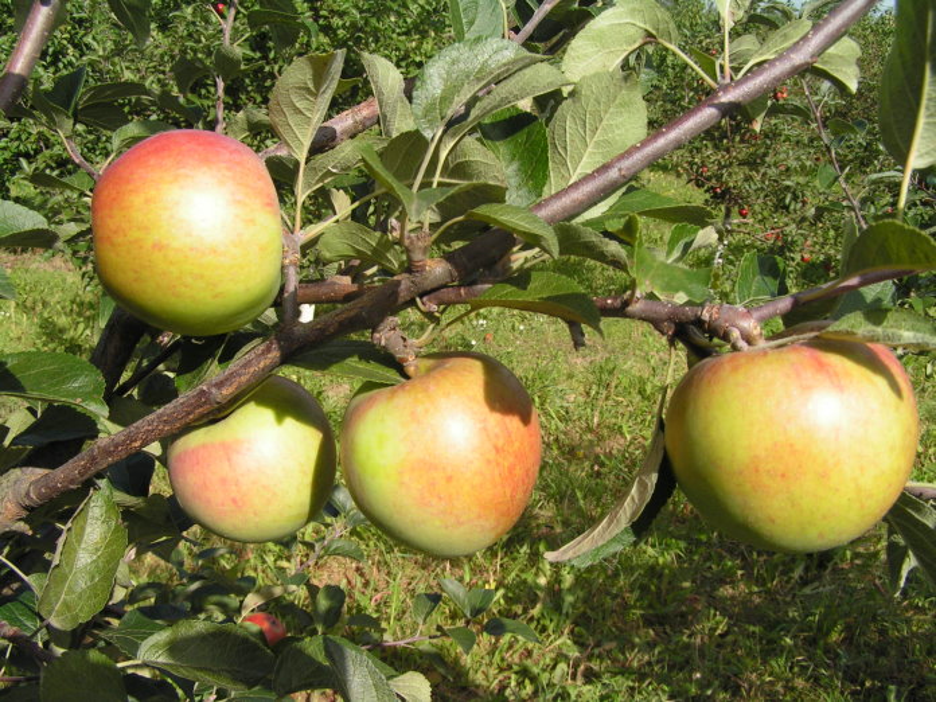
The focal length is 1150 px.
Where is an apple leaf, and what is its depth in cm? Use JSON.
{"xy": [620, 511], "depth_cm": 38.8}
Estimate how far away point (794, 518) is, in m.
0.373
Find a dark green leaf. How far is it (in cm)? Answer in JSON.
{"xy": [85, 564], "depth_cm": 42.9}
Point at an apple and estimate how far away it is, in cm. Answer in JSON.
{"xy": [795, 443], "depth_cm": 36.2}
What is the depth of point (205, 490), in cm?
44.4
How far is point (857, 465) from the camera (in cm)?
36.4
